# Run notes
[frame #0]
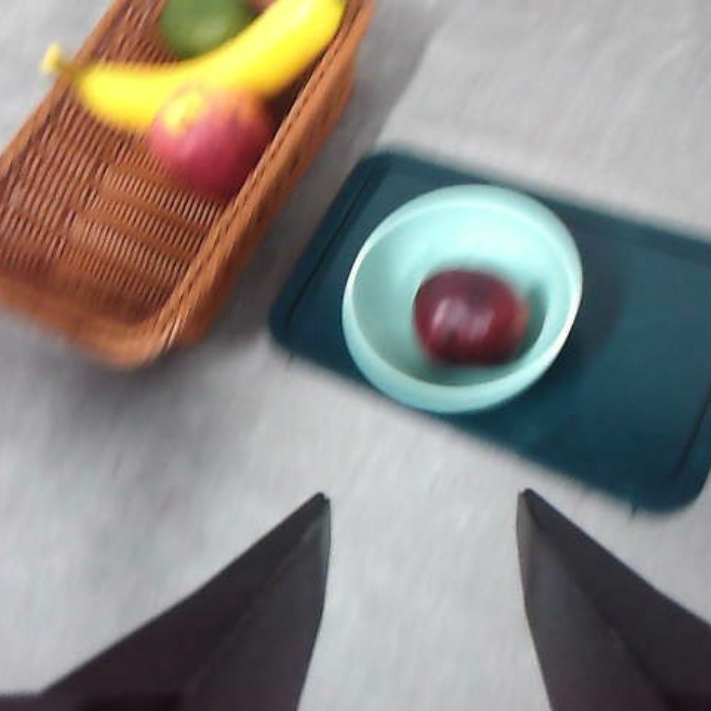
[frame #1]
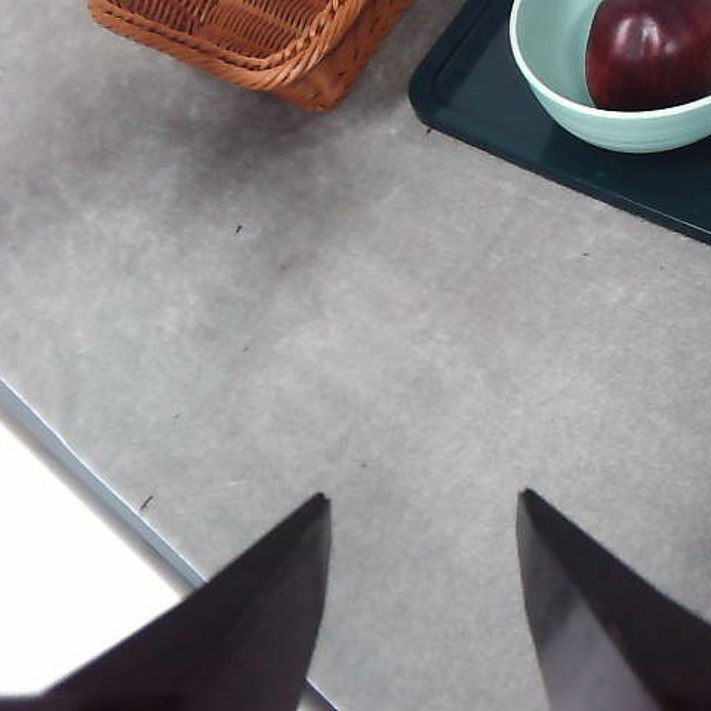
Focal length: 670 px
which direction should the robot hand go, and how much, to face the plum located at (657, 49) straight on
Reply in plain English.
Move 9.6 cm right and 8.9 cm up to align with the plum located at (657, 49).
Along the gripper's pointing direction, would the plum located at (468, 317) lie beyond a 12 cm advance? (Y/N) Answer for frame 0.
Y
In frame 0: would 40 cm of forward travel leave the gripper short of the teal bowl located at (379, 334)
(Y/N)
N
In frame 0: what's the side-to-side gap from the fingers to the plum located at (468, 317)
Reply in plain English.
2.4 cm right to line up with the plum located at (468, 317).
